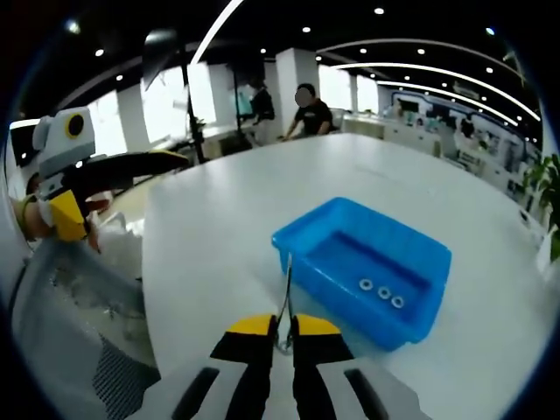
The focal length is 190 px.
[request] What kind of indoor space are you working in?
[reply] An open-plan office.
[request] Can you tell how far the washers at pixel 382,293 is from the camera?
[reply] about 0.172 meters
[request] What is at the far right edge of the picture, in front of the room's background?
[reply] It is a plant with green leaves.
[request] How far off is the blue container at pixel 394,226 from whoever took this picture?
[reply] about 0.190 meters
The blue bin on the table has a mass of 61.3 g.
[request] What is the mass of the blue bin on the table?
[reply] 61.3 g
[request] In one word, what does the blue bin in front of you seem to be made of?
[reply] Plastic
